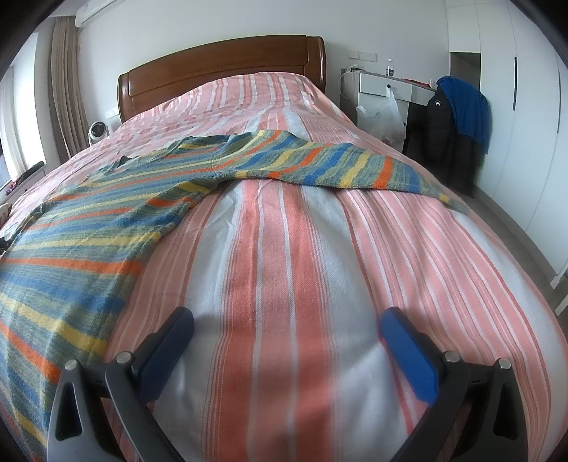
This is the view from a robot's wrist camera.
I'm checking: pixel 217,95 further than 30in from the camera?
Yes
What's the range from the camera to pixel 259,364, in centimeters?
7.6cm
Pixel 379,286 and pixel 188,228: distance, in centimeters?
13.4cm
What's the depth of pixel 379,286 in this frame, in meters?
0.101m
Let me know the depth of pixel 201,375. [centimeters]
7.1cm
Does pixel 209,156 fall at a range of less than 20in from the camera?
Yes
